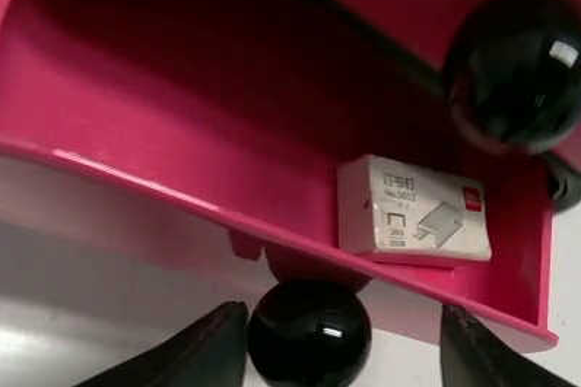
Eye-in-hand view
Measured against the claw, the white eraser lies right.
To center on the bottom drawer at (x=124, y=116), the arm must translate left.
Measured along the approach axis, the fingertips are short of the white eraser by 0.044 meters.
